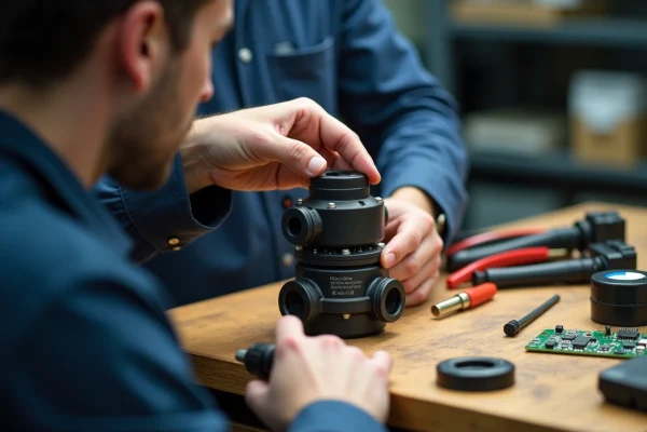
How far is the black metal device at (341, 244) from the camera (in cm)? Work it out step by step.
Opposite edges: (341, 170), (342, 337)
Physical size across the view ≈ 13.3 cm
Apparent size = sqrt((342 - 341)^2 + (337 - 170)^2) = 167 px
Focal length ≈ 1380 px
Depth = focal length * physical size / apparent size = 1380 * 13.3 / 167 = 109.9 cm
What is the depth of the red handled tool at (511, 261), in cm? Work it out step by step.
Opposite edges: (446, 284), (565, 250)
Physical size across the view ≈ 11.6 cm
Apparent size = sqrt((565 - 446)^2 + (284 - 250)^2) = 124 px
Depth = focal length * physical size / apparent size = 1380 * 11.6 / 124 = 129.1 cm
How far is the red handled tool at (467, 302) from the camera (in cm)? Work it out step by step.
Opposite edges: (430, 311), (497, 289)
Physical size across the view ≈ 6.0 cm
Apparent size = sqrt((497 - 430)^2 + (311 - 289)^2) = 71 px
Depth = focal length * physical size / apparent size = 1380 * 6.0 / 71 = 116.6 cm
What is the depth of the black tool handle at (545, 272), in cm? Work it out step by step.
Opposite edges: (472, 280), (601, 268)
Physical size across the view ≈ 11.6 cm
Apparent size = sqrt((601 - 472)^2 + (280 - 268)^2) = 130 px
Depth = focal length * physical size / apparent size = 1380 * 11.6 / 130 = 123.1 cm
